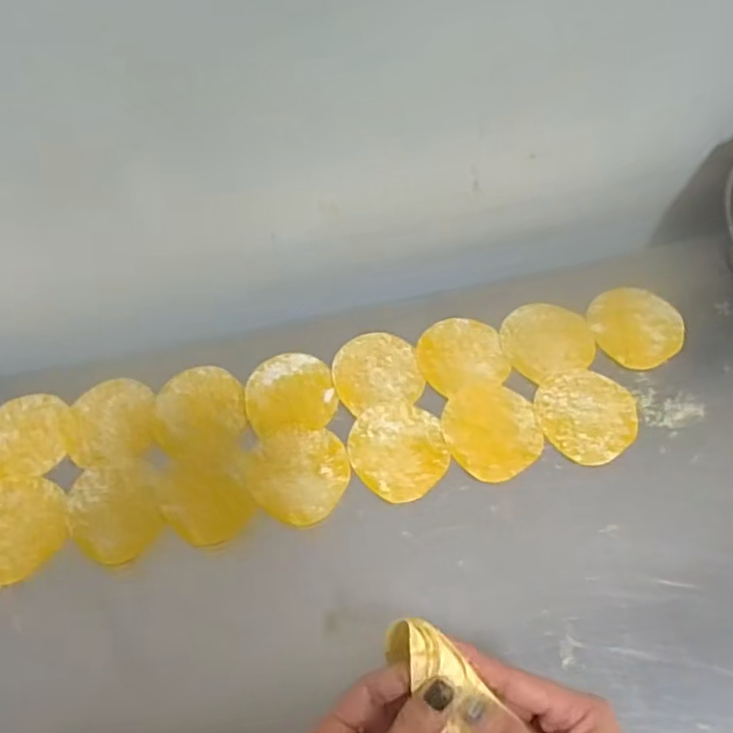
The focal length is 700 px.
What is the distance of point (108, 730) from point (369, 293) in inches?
15.59

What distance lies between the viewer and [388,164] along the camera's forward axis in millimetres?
599

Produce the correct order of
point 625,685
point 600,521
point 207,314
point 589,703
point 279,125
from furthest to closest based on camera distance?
point 207,314 → point 279,125 → point 600,521 → point 625,685 → point 589,703

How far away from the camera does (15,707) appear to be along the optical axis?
48.0cm

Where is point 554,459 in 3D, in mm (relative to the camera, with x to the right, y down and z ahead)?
(150, 74, 553)

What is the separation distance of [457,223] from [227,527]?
32.4 centimetres

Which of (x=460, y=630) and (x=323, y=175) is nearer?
(x=460, y=630)

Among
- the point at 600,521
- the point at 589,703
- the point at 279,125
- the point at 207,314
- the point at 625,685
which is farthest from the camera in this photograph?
the point at 207,314

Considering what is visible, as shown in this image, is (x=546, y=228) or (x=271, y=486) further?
(x=546, y=228)

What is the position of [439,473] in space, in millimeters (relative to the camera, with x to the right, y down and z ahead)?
(58, 85, 554)

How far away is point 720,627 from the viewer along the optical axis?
48.2 cm

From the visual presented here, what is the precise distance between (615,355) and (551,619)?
9.13 inches

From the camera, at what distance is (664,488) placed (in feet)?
1.75

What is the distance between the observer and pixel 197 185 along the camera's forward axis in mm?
612

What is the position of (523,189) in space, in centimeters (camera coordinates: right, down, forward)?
(13.6, -15.4, 60.8)

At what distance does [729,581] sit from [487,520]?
17.6 centimetres

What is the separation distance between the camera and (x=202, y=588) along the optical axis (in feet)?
1.69

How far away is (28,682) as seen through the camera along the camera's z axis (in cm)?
48.7

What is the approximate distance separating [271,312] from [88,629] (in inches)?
11.69

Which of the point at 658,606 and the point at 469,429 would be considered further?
the point at 469,429

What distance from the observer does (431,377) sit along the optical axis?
599 millimetres

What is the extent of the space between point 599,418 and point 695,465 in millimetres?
81

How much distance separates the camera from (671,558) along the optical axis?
0.51 m
